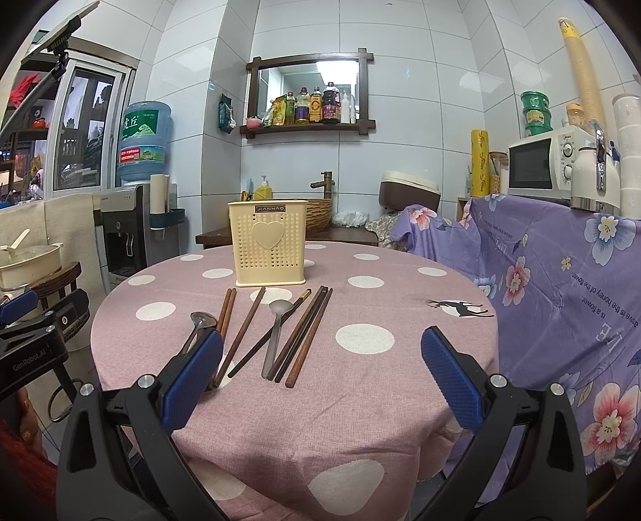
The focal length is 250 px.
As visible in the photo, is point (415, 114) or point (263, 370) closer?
point (263, 370)

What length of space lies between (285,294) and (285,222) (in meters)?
0.124

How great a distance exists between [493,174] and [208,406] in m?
1.348

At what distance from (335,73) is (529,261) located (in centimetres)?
136.0

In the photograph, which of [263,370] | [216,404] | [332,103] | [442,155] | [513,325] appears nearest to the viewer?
[216,404]

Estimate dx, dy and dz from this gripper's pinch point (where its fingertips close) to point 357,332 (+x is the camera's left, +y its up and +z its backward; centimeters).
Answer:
(-4.4, -5.6, -16.8)

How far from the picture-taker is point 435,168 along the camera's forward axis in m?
1.203

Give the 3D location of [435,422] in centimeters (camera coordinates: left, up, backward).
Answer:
(-9.4, -13.5, -15.4)

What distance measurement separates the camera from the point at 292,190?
4.446ft

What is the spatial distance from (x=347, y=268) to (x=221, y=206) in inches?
36.22

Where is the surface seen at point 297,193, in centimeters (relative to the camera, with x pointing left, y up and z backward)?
(13.4, 36.6, -135.5)

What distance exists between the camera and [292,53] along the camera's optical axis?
112.9cm

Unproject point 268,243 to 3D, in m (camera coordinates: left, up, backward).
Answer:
(0.093, 0.028, -0.428)

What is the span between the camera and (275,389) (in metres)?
0.196

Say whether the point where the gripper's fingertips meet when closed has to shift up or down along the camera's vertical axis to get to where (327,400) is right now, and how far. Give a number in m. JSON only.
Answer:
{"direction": "down", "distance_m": 0.084}

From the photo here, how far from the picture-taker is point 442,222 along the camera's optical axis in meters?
0.837

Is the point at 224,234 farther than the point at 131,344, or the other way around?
the point at 224,234

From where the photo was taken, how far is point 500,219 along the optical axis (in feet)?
2.492

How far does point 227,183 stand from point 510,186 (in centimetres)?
140.5

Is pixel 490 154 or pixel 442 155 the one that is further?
pixel 442 155

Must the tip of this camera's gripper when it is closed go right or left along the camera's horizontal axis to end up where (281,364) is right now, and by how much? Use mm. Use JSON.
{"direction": "left", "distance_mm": 42}

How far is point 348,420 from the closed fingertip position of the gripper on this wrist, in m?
0.098

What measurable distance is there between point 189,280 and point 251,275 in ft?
0.488

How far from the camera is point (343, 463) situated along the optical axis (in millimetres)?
126

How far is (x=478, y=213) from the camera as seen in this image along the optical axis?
0.951 meters

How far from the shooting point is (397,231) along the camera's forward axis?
0.839m

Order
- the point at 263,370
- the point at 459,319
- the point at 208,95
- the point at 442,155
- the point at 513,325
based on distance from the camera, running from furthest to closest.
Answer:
the point at 442,155, the point at 208,95, the point at 513,325, the point at 459,319, the point at 263,370
